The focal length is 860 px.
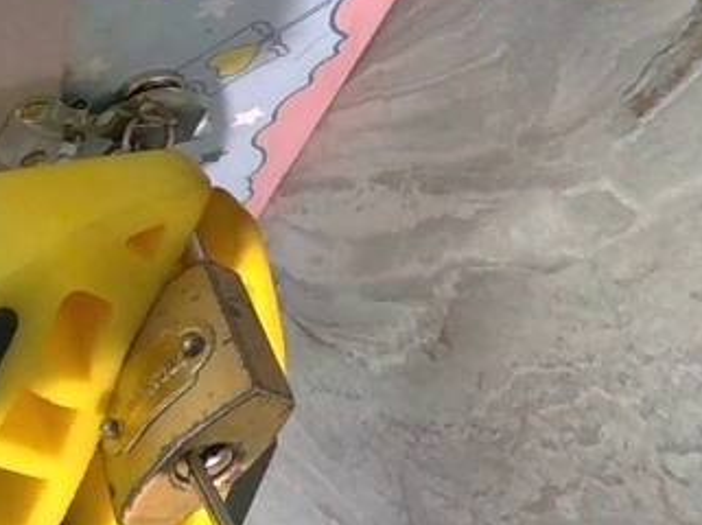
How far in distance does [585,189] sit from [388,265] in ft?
0.202

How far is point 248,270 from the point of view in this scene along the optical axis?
131 mm

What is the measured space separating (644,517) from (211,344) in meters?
0.070

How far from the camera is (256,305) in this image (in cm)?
13.2

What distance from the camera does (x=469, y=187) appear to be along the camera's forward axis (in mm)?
148

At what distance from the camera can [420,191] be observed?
0.530 ft

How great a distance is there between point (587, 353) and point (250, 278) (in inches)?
2.06

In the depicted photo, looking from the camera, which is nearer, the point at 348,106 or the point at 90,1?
the point at 90,1

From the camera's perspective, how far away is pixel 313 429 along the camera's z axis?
0.780 feet

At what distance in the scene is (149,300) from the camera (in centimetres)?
12.0

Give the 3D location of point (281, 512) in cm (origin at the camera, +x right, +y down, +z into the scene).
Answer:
(-2.4, 8.4, 28.2)

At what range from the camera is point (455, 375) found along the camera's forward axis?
0.545 ft

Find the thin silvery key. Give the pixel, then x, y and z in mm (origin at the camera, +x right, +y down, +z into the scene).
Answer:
(219,510), at (-17, 31, 105)

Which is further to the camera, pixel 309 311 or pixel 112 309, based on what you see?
pixel 309 311

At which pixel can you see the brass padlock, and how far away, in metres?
(193, 394), 0.108 metres

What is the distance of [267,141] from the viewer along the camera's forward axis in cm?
18.5

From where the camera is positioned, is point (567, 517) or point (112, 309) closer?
point (112, 309)

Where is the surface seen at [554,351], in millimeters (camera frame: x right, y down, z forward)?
(32, 14, 139)

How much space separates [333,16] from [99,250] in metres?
0.061
